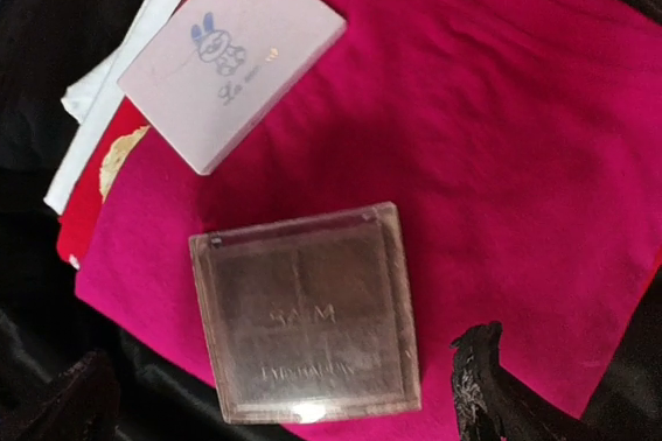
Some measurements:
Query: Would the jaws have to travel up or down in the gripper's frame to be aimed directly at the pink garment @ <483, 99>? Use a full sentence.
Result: In the end effector's frame, pointing straight at the pink garment @ <483, 99> requires the gripper to move up.
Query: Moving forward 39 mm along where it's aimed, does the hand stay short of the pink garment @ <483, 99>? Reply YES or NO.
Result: YES.
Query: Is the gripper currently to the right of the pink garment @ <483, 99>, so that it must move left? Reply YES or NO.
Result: NO.
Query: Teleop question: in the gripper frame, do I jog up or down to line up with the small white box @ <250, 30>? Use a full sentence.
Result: In the gripper's own frame, pointing straight at the small white box @ <250, 30> requires the gripper to move up.
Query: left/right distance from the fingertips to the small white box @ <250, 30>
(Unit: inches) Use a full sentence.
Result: The off-center distance of the small white box @ <250, 30> from the gripper centerline is 0.4 in to the left.
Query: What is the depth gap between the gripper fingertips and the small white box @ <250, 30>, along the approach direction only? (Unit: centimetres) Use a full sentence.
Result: The forward distance from the fingertips along the approach axis to the small white box @ <250, 30> is 8.0 cm.
